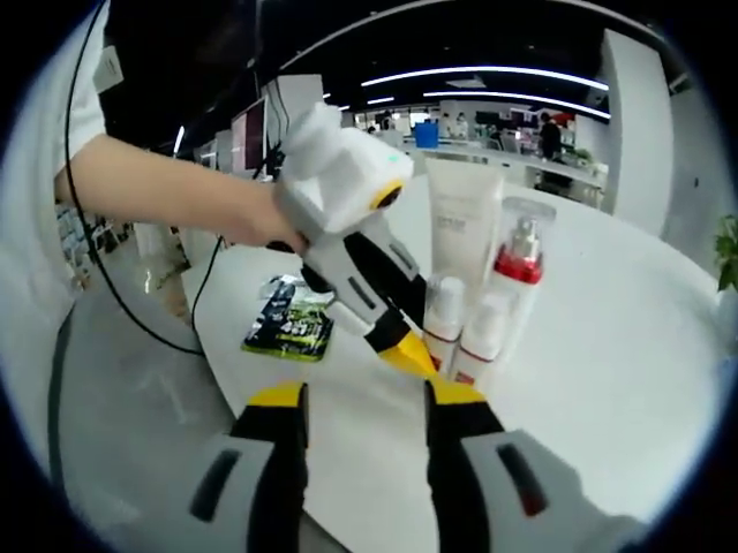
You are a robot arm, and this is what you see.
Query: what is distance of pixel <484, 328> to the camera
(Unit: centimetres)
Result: 13.2 cm
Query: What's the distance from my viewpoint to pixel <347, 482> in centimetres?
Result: 13.6 cm
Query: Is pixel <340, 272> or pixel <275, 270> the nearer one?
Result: Pixel <340, 272>
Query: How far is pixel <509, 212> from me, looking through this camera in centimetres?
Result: 14.0 cm
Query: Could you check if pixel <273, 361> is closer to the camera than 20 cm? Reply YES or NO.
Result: NO
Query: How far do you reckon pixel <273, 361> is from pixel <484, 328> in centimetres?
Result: 22.4 cm
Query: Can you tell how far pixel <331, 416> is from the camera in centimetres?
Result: 19.0 cm
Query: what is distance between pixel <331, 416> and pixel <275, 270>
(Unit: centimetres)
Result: 30.7 cm
